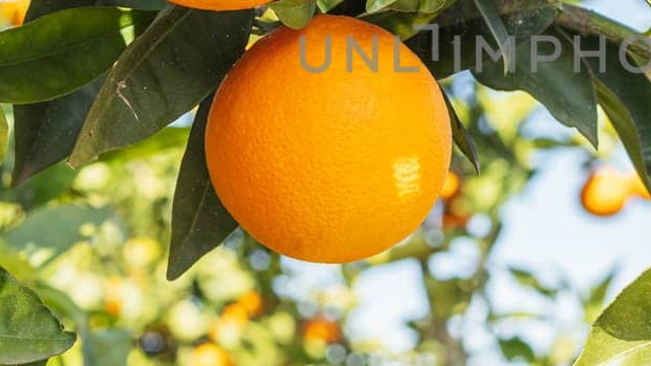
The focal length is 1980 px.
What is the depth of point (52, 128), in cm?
66.9
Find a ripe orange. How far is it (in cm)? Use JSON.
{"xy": [329, 140], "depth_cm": 62.0}
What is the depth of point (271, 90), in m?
0.625
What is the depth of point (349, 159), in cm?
62.5
